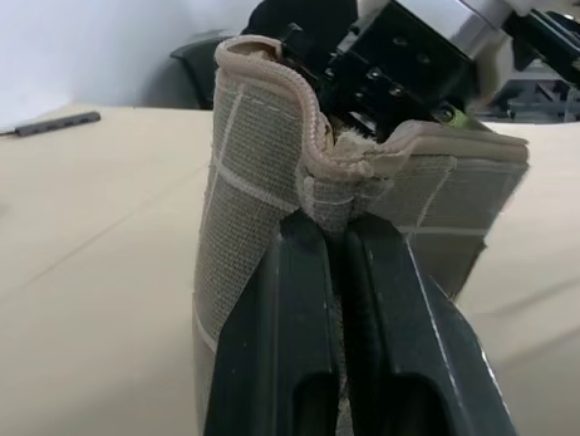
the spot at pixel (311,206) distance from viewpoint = 87 millimetres
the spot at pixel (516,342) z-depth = 263 millimetres
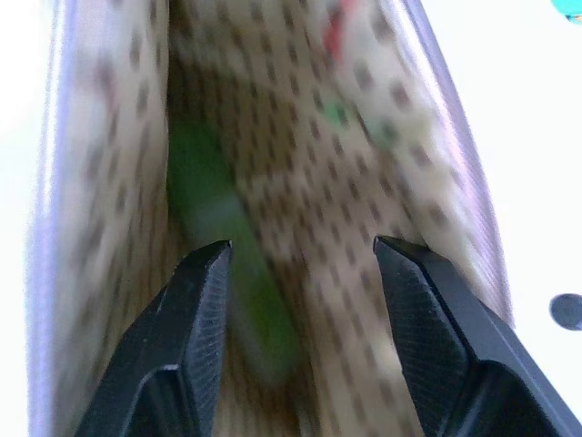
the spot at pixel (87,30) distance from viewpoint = 62 millimetres
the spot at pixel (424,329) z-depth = 72 millimetres
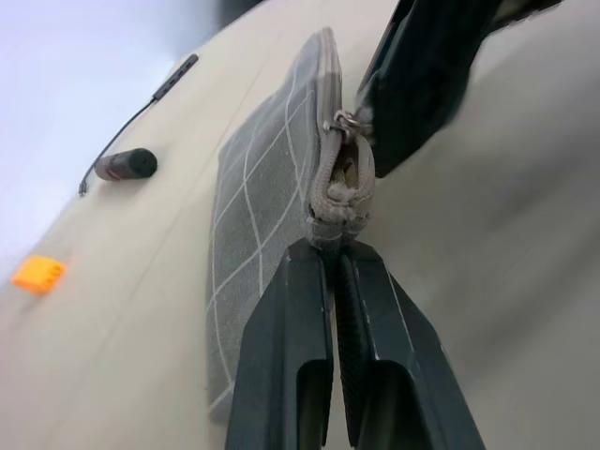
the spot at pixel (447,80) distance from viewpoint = 100 millimetres
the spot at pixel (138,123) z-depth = 657 millimetres
